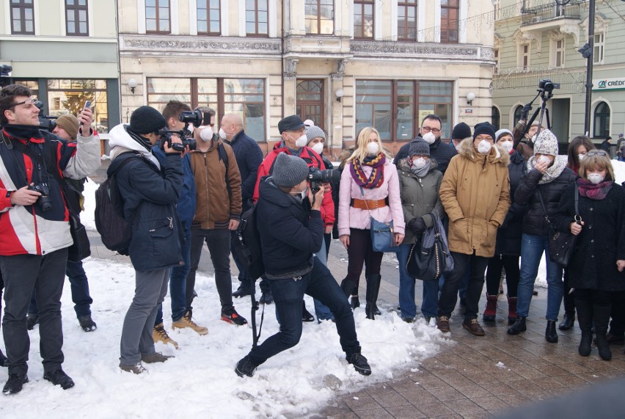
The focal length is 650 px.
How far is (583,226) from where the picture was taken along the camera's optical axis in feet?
19.4

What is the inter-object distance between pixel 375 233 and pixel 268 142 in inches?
921

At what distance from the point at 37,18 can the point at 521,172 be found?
2533cm

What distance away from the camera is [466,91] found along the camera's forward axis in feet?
104

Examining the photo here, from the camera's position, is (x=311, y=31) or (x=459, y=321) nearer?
(x=459, y=321)

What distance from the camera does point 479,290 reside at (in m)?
6.55

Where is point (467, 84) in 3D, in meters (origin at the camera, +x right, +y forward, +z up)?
(7.51, 31.50, 6.07)

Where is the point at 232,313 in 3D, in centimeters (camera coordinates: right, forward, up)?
(-80, 648, -104)

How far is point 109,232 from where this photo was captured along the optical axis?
478 cm

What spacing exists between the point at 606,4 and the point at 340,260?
29.5 metres

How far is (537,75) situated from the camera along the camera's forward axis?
125 feet

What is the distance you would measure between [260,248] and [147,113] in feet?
4.41

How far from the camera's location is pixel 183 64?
91.5ft

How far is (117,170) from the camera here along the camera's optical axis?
4.82 metres

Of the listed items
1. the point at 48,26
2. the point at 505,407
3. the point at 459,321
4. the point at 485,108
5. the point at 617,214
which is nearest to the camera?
the point at 505,407

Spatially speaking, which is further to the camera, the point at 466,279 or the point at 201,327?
the point at 466,279

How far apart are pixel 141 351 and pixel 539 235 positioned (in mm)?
3877

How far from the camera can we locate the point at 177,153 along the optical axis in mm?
5020

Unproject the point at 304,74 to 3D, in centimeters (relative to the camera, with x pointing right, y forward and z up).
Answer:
(-38, 2944, 611)

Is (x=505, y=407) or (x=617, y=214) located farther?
(x=617, y=214)

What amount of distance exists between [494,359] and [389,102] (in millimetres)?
26097

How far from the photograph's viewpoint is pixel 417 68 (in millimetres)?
30781

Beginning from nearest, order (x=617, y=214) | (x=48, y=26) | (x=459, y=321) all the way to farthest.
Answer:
1. (x=617, y=214)
2. (x=459, y=321)
3. (x=48, y=26)
